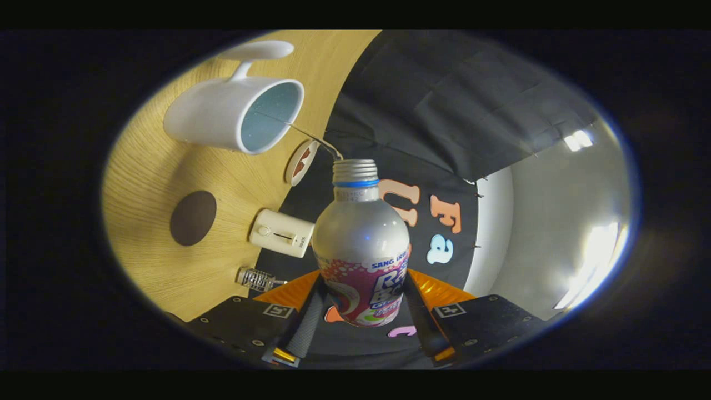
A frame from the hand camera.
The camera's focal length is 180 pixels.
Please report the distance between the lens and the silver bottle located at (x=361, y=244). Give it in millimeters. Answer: Approximately 95 millimeters
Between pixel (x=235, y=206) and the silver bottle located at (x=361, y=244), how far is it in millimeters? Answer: Approximately 353 millimeters
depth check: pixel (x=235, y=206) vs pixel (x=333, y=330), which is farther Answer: Pixel (x=333, y=330)
